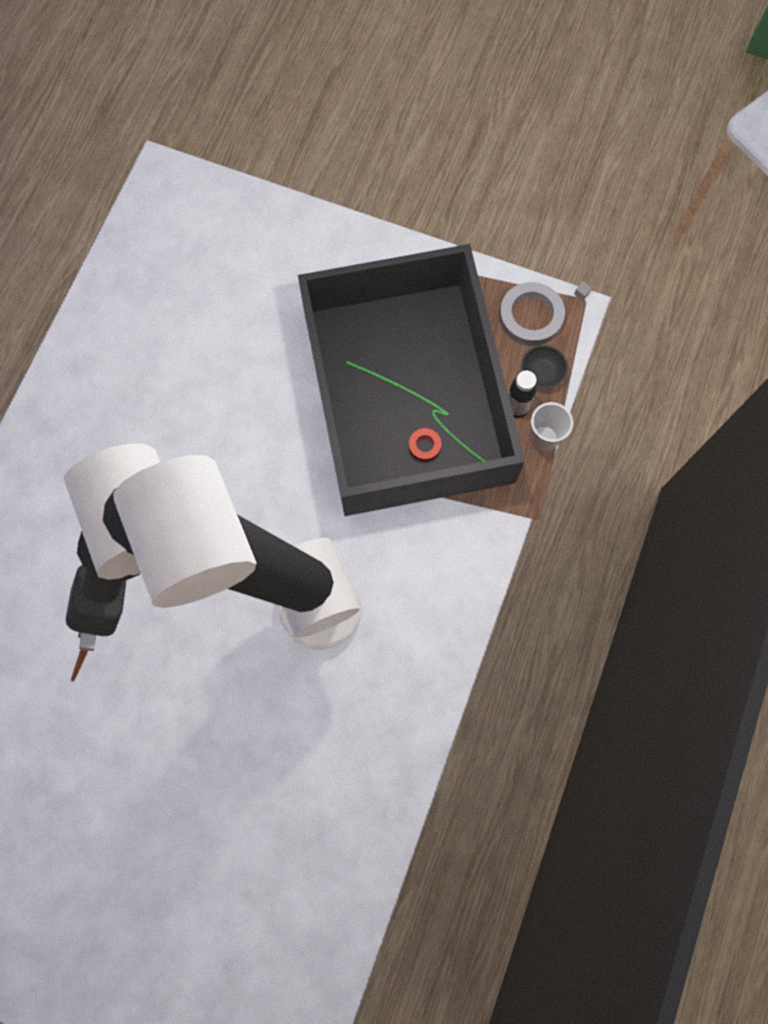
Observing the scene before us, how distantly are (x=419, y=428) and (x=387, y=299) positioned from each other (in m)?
0.26

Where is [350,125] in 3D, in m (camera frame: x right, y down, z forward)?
(-0.099, -1.141, 2.837)

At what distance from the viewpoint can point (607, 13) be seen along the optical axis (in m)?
2.94

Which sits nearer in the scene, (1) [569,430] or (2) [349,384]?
(1) [569,430]

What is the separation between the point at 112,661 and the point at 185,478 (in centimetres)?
77.4

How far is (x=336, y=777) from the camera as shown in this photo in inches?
60.21

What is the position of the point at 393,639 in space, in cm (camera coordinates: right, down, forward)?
(1.6, 21.1, 158.7)

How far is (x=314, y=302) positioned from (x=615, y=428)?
1165 mm

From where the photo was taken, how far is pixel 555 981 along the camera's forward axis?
68.86 inches

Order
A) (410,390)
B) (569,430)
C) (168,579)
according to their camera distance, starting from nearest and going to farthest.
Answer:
(168,579) < (569,430) < (410,390)

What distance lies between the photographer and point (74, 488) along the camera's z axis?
1031 mm

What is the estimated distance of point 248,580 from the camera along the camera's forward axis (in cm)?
105.4

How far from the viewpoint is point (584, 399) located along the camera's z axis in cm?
260.9

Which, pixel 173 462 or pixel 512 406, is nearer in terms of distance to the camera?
pixel 173 462

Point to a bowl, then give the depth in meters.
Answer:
[545, 365], 1.708 meters

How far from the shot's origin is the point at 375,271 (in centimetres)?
164.2

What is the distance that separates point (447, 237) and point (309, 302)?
1243 mm

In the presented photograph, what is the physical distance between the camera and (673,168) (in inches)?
110.09
